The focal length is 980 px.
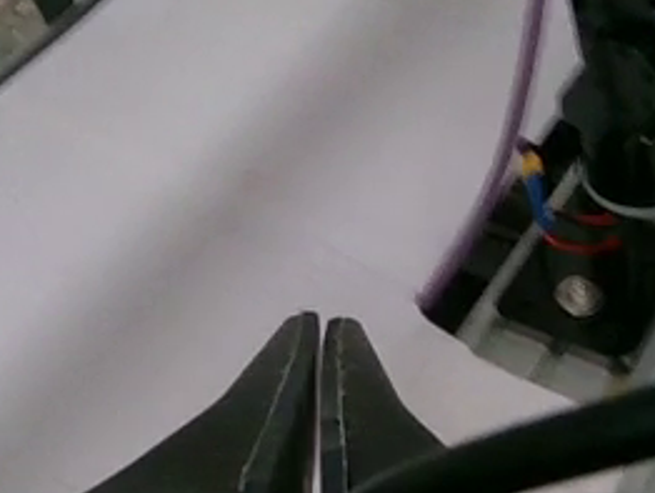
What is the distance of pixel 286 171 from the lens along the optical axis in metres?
0.557

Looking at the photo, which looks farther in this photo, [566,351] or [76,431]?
[76,431]

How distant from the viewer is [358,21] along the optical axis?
0.638 metres

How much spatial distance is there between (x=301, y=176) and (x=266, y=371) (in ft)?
1.434

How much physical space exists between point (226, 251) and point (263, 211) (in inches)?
1.26

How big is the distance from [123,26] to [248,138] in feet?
0.601

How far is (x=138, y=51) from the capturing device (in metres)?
0.679

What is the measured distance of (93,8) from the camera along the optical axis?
735 millimetres

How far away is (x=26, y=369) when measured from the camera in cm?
50.6

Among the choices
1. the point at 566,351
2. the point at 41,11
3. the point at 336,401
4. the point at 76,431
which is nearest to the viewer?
the point at 336,401

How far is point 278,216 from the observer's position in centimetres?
53.4

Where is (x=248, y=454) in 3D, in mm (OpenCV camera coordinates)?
(-7, 19, 90)

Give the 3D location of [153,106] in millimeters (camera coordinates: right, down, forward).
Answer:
(-111, -90, 632)

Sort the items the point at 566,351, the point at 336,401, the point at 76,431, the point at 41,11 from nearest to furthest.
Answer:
the point at 336,401
the point at 566,351
the point at 76,431
the point at 41,11

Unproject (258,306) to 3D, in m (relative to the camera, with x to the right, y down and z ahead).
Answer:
(-0.034, 0.030, 0.494)

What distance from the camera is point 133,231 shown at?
55.7 cm

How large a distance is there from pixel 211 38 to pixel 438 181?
22.9 cm

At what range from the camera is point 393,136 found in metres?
0.554

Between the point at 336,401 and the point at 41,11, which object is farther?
the point at 41,11

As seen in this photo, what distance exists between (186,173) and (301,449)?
1.626ft

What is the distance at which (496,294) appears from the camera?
1.506ft

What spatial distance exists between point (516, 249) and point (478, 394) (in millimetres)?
83
